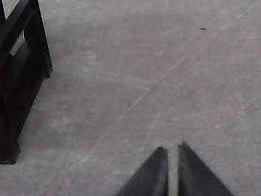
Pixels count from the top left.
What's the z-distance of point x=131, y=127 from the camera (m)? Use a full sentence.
The camera is separated from point x=131, y=127 by 0.330 metres.
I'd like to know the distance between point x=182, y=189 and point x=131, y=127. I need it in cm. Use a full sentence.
The straight-line distance between point x=182, y=189 and point x=131, y=127 is 22.7 centimetres.
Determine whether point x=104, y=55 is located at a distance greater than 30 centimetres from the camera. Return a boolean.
true
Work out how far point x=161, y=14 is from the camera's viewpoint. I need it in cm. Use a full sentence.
The estimated depth of point x=161, y=14 from the camera is 48.5 centimetres.
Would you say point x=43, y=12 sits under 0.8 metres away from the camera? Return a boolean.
true
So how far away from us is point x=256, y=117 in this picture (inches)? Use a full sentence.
The camera sees point x=256, y=117 at a depth of 12.8 inches.
